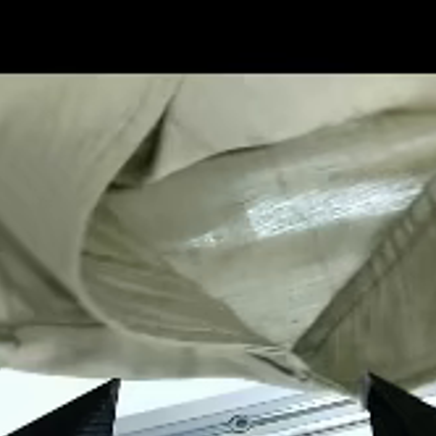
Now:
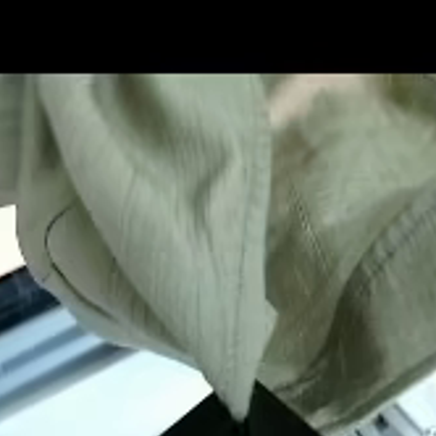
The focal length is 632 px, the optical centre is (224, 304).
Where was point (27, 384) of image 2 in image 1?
out of view
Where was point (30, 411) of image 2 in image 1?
out of view
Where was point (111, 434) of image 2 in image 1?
out of view
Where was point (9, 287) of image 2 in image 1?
out of view
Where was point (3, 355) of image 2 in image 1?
out of view
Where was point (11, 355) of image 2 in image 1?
out of view
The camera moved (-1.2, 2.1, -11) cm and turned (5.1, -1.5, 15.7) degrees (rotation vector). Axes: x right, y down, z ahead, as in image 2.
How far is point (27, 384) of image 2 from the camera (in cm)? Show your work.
Match in image 1: out of view, so can't triangulate
Estimated depth ≈ 34.7 cm
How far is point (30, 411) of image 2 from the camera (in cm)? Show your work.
Match in image 1: out of view, so can't triangulate
Estimated depth ≈ 35.4 cm
